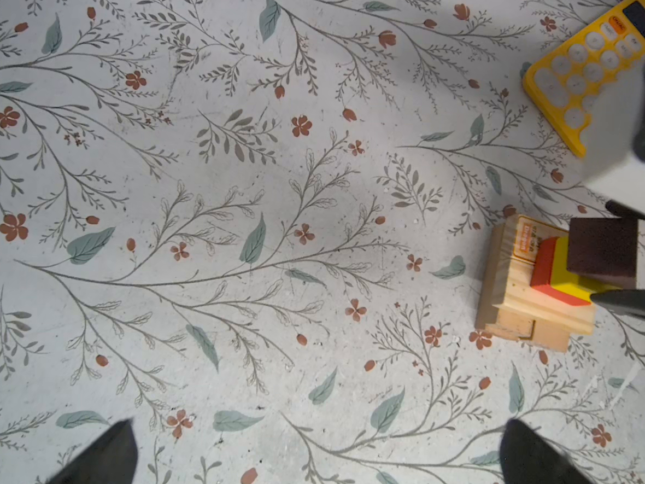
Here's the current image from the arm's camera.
Figure out whether the yellow calculator seen at (614, 46) lies left or right of the hand. Tell me briefly.
Right for the yellow calculator seen at (614, 46).
Compute the distance along the gripper's forward axis from the finger tips to the yellow calculator seen at (614, 46). Roughly is fine. Tell me briefly.
The yellow calculator seen at (614, 46): 11 inches.
